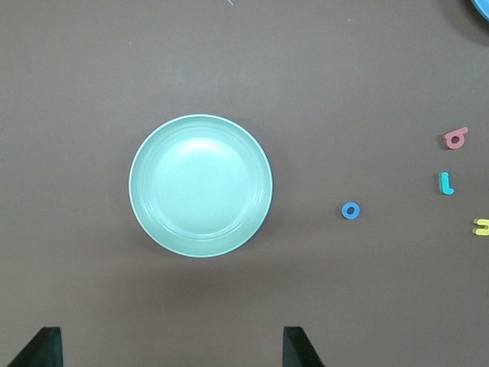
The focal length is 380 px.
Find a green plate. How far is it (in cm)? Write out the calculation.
Position in the image: (201, 186)
Edge pixels: (129, 186), (273, 186)
Apparent size = 273 - 129 = 144 px
True size ≈ 19.8 cm
Depth = focal length * true size / apparent size = 380 * 19.8 / 144 = 52.2 cm
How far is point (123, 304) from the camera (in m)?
0.565
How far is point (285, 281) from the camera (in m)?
0.553
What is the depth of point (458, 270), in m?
0.544
